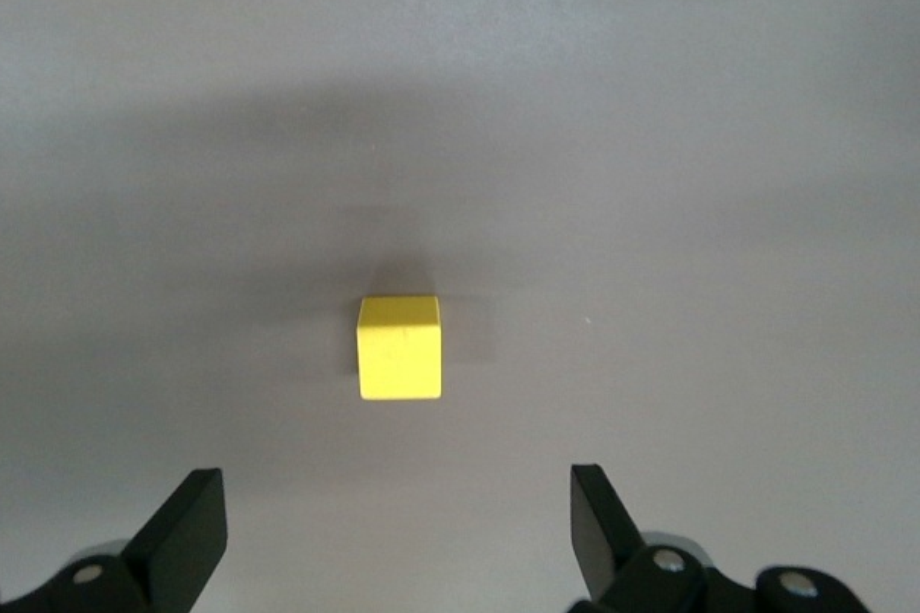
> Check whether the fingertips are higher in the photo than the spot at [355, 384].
No
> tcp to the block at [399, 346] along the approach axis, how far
About 183 millimeters
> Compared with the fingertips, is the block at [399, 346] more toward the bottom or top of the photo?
Top
